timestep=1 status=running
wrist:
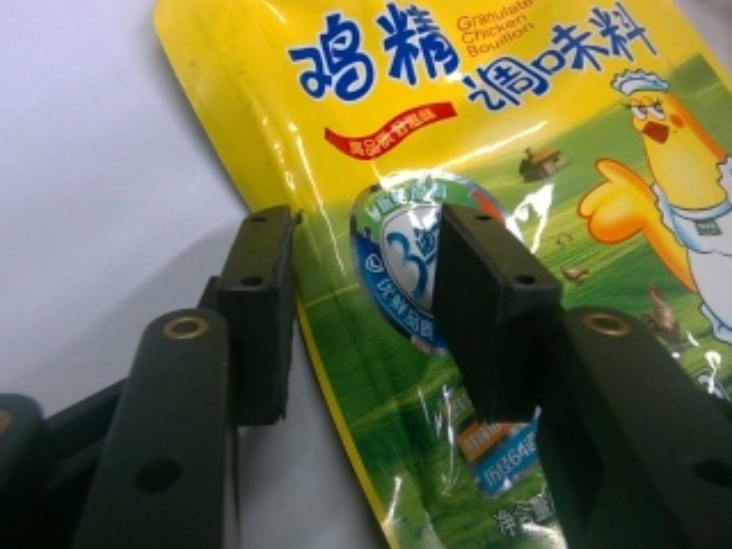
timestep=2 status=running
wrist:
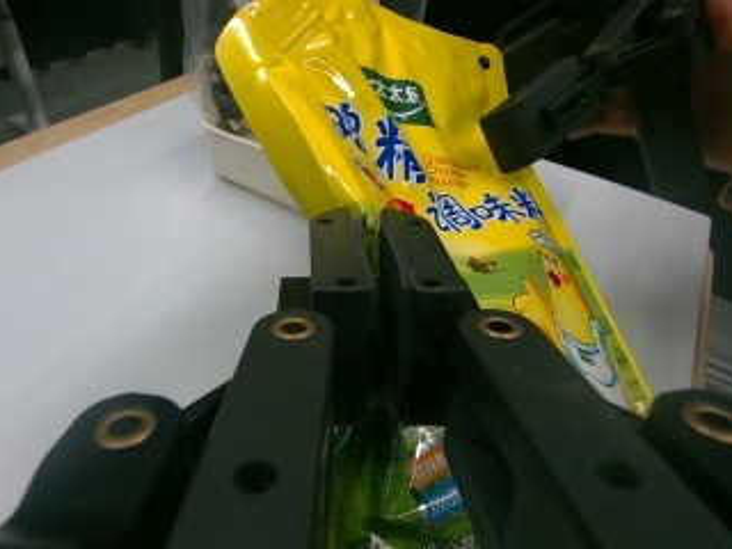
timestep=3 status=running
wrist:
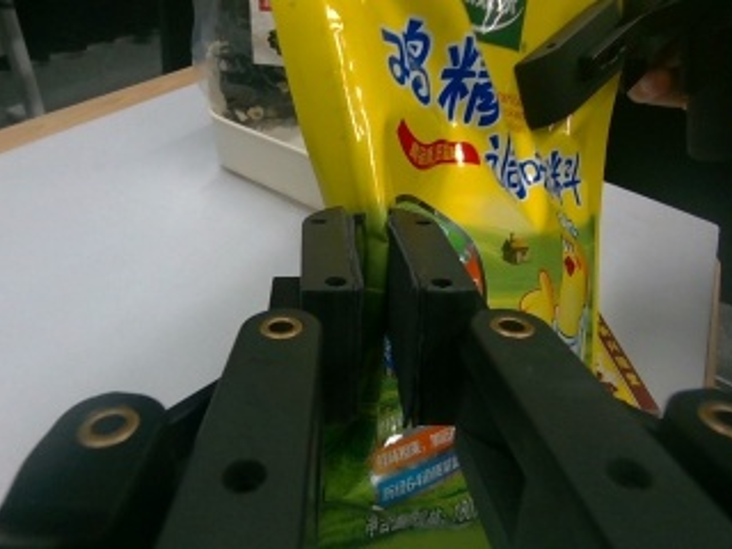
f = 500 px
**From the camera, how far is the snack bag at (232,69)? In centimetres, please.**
Approx. 35.3 cm

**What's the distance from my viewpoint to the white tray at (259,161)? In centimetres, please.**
Approx. 36.8 cm

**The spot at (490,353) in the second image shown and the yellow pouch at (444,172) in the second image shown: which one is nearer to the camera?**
The spot at (490,353) in the second image shown

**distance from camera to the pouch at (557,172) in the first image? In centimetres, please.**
Approx. 12.2 cm

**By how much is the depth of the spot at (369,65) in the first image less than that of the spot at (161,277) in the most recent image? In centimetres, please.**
18.0 cm

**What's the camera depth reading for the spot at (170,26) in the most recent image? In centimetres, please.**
Approx. 131.9 cm

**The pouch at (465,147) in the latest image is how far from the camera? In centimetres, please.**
Approx. 15.3 cm

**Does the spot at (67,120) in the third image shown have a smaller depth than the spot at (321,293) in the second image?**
Nope

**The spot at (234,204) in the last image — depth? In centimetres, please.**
Approx. 37.0 cm

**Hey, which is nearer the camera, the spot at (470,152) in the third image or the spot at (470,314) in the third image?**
The spot at (470,314) in the third image

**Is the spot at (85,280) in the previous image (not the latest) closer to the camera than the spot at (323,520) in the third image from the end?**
Nope

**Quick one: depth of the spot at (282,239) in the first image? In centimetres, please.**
Approx. 8.6 cm

